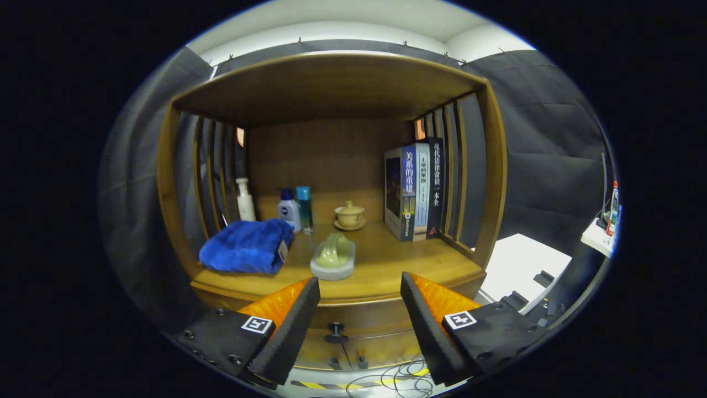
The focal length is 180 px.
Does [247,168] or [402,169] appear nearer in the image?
[402,169]

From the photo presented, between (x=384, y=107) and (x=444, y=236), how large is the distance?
0.401 m

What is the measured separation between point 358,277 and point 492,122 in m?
0.377

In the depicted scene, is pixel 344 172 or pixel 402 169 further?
pixel 344 172

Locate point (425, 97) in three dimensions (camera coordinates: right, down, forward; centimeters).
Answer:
(14.8, -27.4, 30.7)

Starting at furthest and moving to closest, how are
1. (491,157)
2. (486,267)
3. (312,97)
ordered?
1. (312,97)
2. (486,267)
3. (491,157)

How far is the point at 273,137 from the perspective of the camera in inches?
19.57

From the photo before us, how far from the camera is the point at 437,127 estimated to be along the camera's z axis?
0.381 m

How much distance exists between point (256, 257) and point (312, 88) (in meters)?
0.366

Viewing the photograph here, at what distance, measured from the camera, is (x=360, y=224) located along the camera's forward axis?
512mm

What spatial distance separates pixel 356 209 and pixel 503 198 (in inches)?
14.41

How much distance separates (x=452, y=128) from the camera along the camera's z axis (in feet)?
1.095

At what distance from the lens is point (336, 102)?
1.165ft

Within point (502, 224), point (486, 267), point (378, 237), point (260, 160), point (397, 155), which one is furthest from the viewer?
point (502, 224)

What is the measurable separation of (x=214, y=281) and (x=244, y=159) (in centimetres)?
42.3

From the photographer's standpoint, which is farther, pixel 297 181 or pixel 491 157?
pixel 297 181

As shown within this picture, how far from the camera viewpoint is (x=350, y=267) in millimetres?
290

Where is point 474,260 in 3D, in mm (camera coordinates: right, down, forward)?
(225, 120, 282)

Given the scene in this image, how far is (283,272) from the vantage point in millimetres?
298

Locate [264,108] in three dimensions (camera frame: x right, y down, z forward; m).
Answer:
(-0.220, -0.266, 0.325)

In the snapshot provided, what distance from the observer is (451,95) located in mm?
272

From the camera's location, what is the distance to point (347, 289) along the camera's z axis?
0.255 m

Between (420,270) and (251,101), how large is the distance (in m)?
0.512
